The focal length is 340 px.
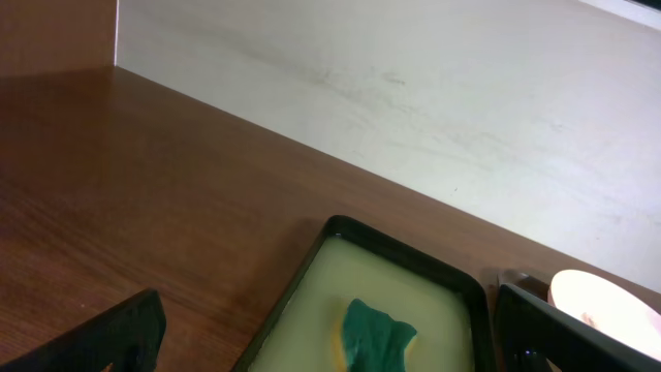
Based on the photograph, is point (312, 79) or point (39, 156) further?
point (312, 79)

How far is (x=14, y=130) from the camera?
0.388 metres

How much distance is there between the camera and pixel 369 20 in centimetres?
54.0

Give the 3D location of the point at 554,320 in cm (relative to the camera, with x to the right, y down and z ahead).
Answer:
(4.8, 2.9, 7.2)

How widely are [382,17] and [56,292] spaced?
21.08 inches

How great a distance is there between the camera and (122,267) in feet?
0.927

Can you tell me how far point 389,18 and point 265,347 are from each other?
50.0 cm

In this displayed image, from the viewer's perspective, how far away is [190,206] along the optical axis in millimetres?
380

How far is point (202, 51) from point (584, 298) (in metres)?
0.731

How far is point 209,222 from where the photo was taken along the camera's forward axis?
366mm

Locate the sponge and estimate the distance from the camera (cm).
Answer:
(373, 333), 30.1 cm

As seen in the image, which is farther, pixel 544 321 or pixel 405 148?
pixel 405 148

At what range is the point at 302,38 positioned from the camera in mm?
573

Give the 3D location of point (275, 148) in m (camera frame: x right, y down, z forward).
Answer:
(-0.099, -0.066, 0.582)

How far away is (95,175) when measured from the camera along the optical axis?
0.369 meters

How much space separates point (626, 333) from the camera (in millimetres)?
433

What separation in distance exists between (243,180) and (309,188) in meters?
0.098

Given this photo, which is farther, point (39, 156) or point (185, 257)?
point (39, 156)

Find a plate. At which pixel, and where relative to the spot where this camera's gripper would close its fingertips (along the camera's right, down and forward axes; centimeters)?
(609,305), offset (38.5, 13.1, 36.4)
